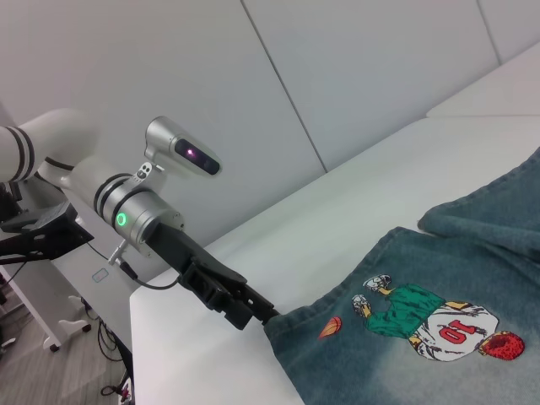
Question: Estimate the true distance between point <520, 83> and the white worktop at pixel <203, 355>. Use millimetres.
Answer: 639 mm.

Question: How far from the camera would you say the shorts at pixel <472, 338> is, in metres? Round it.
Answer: 0.36 m.

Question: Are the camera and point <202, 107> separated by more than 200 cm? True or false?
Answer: False.

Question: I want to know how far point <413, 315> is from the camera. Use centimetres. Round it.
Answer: 42 cm.

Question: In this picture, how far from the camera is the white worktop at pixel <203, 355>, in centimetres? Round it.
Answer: 54 cm.

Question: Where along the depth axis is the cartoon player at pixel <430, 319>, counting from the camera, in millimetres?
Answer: 402 mm.

